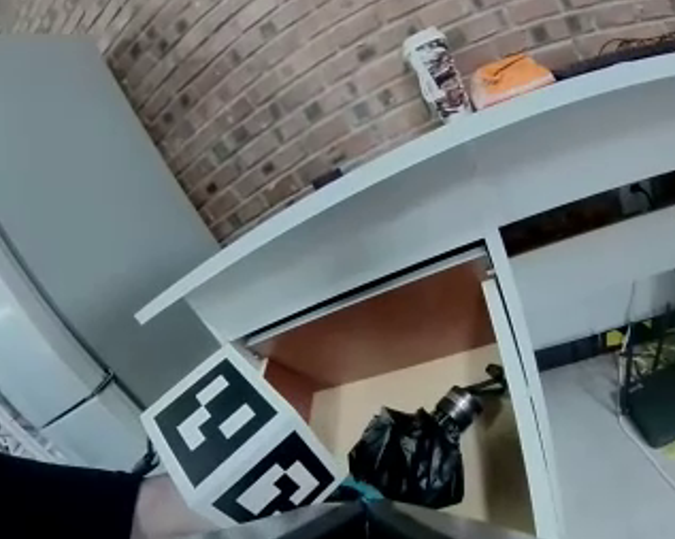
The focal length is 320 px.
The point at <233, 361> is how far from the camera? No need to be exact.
16 cm

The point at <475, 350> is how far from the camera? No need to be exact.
34 cm

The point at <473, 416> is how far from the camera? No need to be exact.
26 cm

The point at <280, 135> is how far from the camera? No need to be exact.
82 cm

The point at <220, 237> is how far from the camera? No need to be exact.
99 cm

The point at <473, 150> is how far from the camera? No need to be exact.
22 cm

